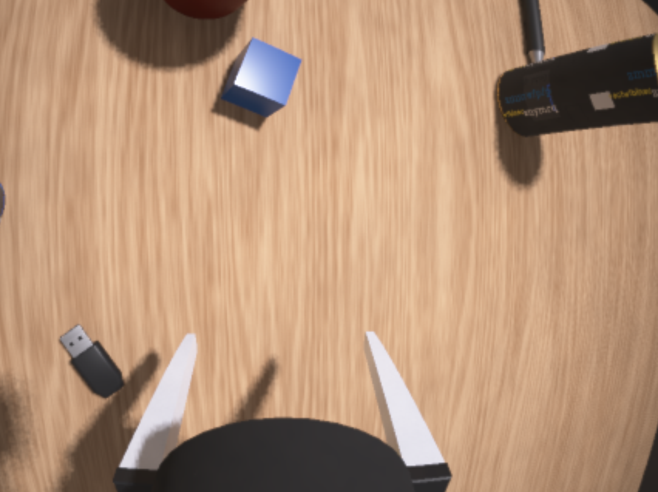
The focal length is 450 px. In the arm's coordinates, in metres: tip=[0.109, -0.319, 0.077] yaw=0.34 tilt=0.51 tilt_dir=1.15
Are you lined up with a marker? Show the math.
Marker: pixel (532, 20)
Where the gripper would land: (238, 312)
Offset right in the image ≈ 0.236 m
Offset up in the image ≈ 0.216 m
Image right, in the arm's axes = (cos(yaw), sin(yaw)) = (cos(0.34), sin(0.34)) = (0.943, 0.333)
Image up, in the arm's axes = (-sin(yaw), cos(yaw)) = (-0.333, 0.943)
Move = offset right · image right + offset up · image up = 0.236 · (0.943, 0.333) + 0.216 · (-0.333, 0.943) = (0.151, 0.282) m
Target = tip + move = (0.109, -0.319) + (0.151, 0.282) = (0.260, -0.037) m
Length of the move = √(0.151² + 0.282²) = 0.320 m
Lined up (within 0.02 m)? 0.320 ≥ 0.02, so no
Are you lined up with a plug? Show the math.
Plug: pixel (93, 363)
Where the gripper would land: (238, 312)
Offset right in the image ≈ -0.075 m
Offset up in the image ≈ -0.017 m
Image right, in the arm's axes = (cos(yaw), sin(yaw)) = (cos(0.34), sin(0.34)) = (0.943, 0.333)
Image up, in the arm's axes = (-sin(yaw), cos(yaw)) = (-0.333, 0.943)
Move = offset right · image right + offset up · image up = -0.075 · (0.943, 0.333) + (-0.017) · (-0.333, 0.943) = (-0.065, -0.041) m
Target = tip + move = (0.109, -0.319) + (-0.065, -0.041) = (0.044, -0.360) m
Length of the move = √((-0.065)² + (-0.041)²) = 0.077 m
Lined up (within 0.02 m)? 0.077 ≥ 0.02, so no
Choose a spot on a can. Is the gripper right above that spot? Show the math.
Can: pixel (596, 88)
Where the gripper would land: (238, 312)
Offset right in the image ≈ 0.192 m
Offset up in the image ≈ 0.132 m
Image right, in the arm's axes = (cos(yaw), sin(yaw)) = (cos(0.34), sin(0.34)) = (0.943, 0.333)
Image up, in the arm's axes = (-sin(yaw), cos(yaw)) = (-0.333, 0.943)
Move = offset right · image right + offset up · image up = 0.192 · (0.943, 0.333) + 0.132 · (-0.333, 0.943) = (0.137, 0.188) m
Target = tip + move = (0.109, -0.319) + (0.137, 0.188) = (0.246, -0.131) m
Length of the move = √(0.137² + 0.188²) = 0.233 m
Lined up (within 0.02 m)? 0.233 ≥ 0.02, so no
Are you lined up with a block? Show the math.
Block: pixel (261, 77)
Where the gripper would land: (238, 312)
Offset right in the image ≈ 0.006 m
Offset up in the image ≈ 0.115 m
Image right, in the arm's axes = (cos(yaw), sin(yaw)) = (cos(0.34), sin(0.34)) = (0.943, 0.333)
Image up, in the arm's axes = (-sin(yaw), cos(yaw)) = (-0.333, 0.943)
Move = offset right · image right + offset up · image up = 0.006 · (0.943, 0.333) + 0.115 · (-0.333, 0.943) = (-0.033, 0.110) m
Target = tip + move = (0.109, -0.319) + (-0.033, 0.110) = (0.076, -0.209) m
Length of the move = √((-0.033)² + 0.110²) = 0.115 m
Lined up (within 0.02 m)? 0.115 ≥ 0.02, so no
